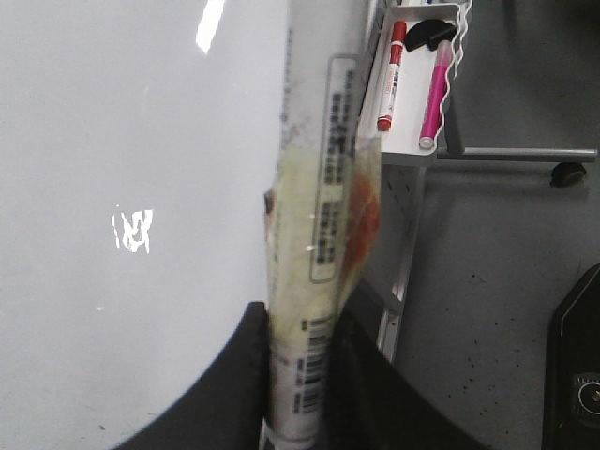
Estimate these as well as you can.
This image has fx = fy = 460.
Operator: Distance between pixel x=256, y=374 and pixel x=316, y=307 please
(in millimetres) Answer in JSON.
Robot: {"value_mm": 21}
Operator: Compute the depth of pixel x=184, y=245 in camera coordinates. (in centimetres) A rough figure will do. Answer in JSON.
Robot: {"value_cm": 27}
